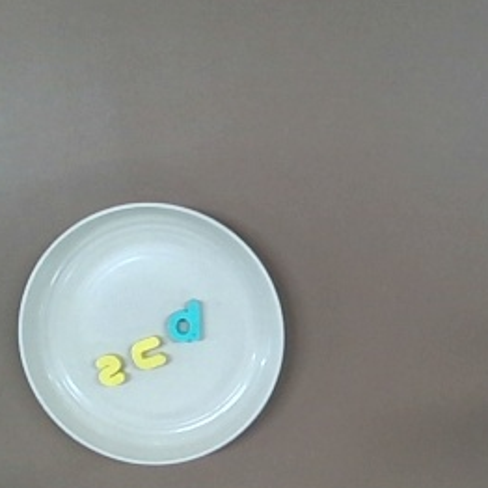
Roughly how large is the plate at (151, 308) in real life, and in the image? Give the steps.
Actual size ≈ 19.9 cm
Edge pixels: (19, 334), (284, 334)
Size in the image = 284 - 19 = 265 px
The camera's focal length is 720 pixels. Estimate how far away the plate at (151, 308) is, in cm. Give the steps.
Depth = focal length · actual size / size in the image = 720 · 19.9 / 265 = 54.1 cm
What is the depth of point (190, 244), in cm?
54.1
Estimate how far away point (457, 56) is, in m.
0.520
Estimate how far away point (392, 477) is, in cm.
57.3
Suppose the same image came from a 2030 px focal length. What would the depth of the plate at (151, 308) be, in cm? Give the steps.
Depth = focal length · actual size / size in the image = 2030 · 19.9 / 265 = 152.4 cm
